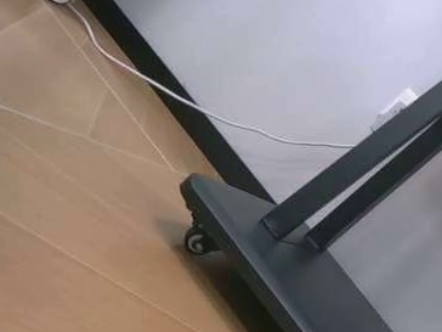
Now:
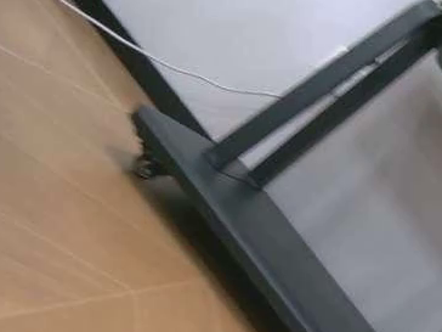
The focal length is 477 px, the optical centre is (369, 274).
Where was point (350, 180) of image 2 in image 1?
[420, 236]
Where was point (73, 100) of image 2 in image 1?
[121, 170]
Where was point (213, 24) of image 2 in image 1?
[270, 76]
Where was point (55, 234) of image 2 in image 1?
out of view
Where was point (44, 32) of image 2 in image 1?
[97, 99]
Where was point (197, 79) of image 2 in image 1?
[254, 134]
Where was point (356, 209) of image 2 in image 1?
[428, 268]
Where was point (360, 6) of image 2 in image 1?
[426, 46]
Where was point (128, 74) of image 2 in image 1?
[184, 133]
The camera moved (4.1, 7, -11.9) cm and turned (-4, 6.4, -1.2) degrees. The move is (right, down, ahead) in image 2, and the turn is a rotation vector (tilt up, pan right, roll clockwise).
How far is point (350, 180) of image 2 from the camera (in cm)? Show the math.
Same point in image 1: (420, 236)
Lens distortion: small
Without the rotation = (420, 236) rotated by (4, -6.4, 1.2) degrees = (368, 203)
Parallax in y = 203 - 180 = 23 px
Pixels from centre = 203 - 274 = -71 px
Depth = (focal length · move down - pixels from centre · move ahead) / parallax = (477 · 7 - (-71) · (-11.9)) / 23 = (3339 - 844.9) / 23 = 2494.1 / 23 = 108.4 cm
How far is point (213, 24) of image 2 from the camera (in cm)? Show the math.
Same point in image 1: (270, 76)
Lens distortion: small
Without the rotation = (270, 76) rotated by (4, -6.4, 1.2) degrees = (213, 26)
Parallax in y = 26 - 24 = 2 px, too small to triangulate
Estimated depth ≈ 110.2 cm
